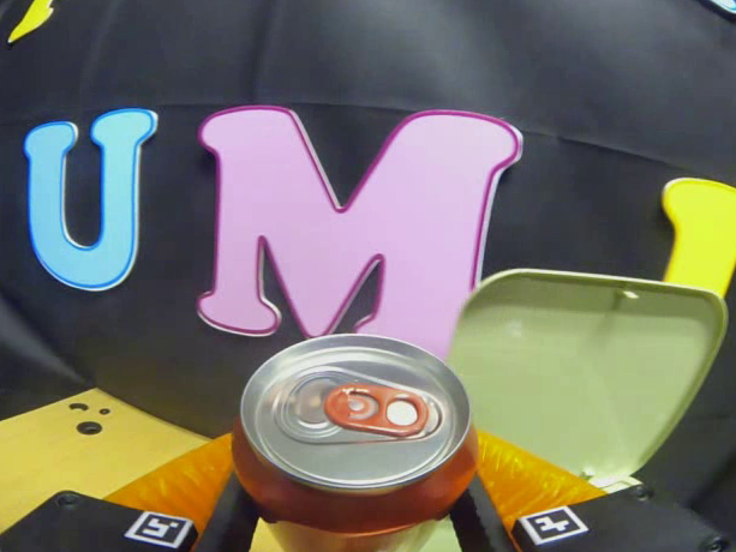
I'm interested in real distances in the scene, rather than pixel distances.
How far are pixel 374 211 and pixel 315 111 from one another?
14.0 centimetres

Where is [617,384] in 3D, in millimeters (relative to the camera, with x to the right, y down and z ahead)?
(156, 77, 194)

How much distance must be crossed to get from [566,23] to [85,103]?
2.184 feet

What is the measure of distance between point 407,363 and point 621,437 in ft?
0.73

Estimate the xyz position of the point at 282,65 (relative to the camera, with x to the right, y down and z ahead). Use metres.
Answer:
(-0.093, -0.270, 0.368)

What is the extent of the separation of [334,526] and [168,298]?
1.619 feet

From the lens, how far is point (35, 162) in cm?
44.4

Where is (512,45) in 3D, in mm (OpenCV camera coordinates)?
(155, -270, 313)

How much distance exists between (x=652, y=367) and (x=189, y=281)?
503 mm

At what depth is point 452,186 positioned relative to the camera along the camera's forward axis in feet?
1.19

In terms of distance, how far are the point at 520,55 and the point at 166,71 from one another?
0.44m

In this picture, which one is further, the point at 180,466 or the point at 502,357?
the point at 502,357

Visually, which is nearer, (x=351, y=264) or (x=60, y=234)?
(x=351, y=264)

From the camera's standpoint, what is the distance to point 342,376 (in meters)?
0.09

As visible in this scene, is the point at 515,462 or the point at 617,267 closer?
the point at 515,462

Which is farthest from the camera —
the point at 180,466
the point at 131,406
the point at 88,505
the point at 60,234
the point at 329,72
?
the point at 131,406

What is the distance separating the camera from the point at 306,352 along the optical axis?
0.10 metres

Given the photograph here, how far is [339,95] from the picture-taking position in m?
0.36

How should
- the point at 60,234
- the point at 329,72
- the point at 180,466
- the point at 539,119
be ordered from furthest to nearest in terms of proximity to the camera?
the point at 60,234, the point at 329,72, the point at 539,119, the point at 180,466

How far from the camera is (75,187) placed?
1.492 ft

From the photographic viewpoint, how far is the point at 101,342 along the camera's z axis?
574 mm

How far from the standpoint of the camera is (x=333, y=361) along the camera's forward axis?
0.315ft

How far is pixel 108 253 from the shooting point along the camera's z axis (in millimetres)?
477
